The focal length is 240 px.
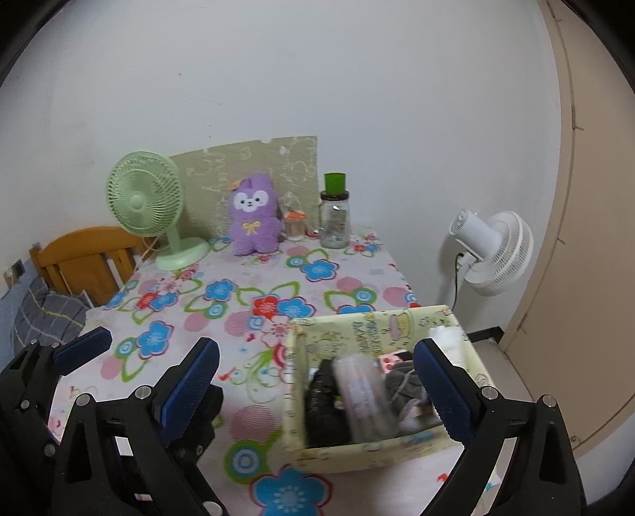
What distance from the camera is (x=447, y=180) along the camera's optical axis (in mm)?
671

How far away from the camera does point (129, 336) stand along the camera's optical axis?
1.197 feet

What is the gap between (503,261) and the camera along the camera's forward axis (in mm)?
541

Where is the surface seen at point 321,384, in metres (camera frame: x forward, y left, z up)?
(0.233, -0.006, -0.115)

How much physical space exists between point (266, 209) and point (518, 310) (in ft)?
4.265

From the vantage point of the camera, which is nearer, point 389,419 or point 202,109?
point 389,419

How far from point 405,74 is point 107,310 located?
1005mm

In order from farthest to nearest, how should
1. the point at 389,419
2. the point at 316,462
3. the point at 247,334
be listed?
the point at 247,334, the point at 389,419, the point at 316,462

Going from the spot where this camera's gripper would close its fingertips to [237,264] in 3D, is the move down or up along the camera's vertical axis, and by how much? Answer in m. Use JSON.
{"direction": "up", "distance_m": 0.055}

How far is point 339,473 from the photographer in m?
0.195

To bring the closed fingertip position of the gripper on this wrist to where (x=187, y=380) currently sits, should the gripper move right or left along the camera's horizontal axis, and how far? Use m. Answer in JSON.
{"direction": "left", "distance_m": 0.050}

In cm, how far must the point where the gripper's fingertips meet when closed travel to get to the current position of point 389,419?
13.5

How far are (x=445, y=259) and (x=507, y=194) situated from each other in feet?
1.235

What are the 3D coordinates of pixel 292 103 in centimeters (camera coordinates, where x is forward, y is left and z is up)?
(54.4, 6.2, 45.3)

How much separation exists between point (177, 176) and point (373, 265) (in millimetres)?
488

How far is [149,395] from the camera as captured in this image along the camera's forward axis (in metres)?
0.063

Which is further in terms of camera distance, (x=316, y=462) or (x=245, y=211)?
(x=245, y=211)

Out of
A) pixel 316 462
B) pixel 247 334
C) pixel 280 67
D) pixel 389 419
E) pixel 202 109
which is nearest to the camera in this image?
pixel 316 462

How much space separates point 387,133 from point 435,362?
686 mm

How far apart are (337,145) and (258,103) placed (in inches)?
9.89

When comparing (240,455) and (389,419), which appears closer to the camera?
(389,419)

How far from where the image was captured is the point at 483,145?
0.599m

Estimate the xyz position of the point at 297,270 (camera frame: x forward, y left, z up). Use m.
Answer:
(0.543, 0.040, 0.004)

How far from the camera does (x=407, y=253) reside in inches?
31.79

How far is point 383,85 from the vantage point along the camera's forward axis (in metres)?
0.517

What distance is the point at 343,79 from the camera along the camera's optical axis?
0.510 metres

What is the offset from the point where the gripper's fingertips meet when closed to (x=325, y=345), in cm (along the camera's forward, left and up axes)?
(15.4, -1.1, -5.1)
